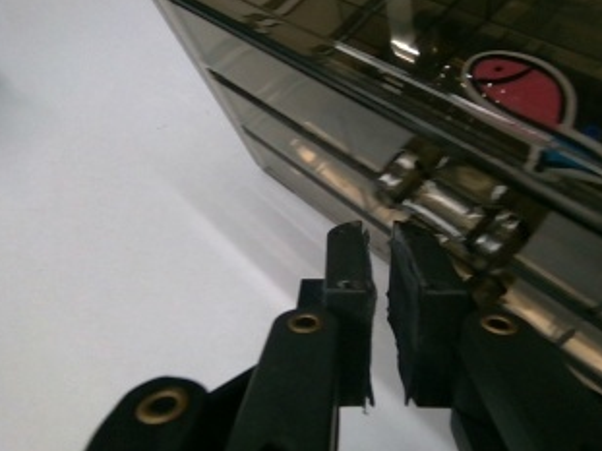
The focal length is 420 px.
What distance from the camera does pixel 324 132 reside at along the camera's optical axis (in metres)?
0.105

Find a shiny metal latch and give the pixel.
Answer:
(444,200)

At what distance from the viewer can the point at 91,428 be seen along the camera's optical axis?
7.32 inches

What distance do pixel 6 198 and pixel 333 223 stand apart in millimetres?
211

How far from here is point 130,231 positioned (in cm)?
23.0

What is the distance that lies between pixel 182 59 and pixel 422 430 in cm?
26.0

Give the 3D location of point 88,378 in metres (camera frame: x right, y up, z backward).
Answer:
(-0.096, -0.070, -0.198)

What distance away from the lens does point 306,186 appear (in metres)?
0.181

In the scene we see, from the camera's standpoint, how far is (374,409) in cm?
15.5

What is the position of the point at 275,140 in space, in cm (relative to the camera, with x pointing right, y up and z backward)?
(-0.9, 3.3, -16.3)

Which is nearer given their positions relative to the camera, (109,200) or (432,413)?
(432,413)

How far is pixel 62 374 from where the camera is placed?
0.203 meters

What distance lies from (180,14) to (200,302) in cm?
12.1

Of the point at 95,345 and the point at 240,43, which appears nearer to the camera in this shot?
the point at 240,43

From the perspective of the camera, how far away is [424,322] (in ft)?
0.238

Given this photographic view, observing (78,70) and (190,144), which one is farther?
(78,70)

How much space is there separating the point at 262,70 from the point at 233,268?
0.357 ft

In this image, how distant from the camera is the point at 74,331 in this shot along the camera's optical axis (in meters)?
0.211
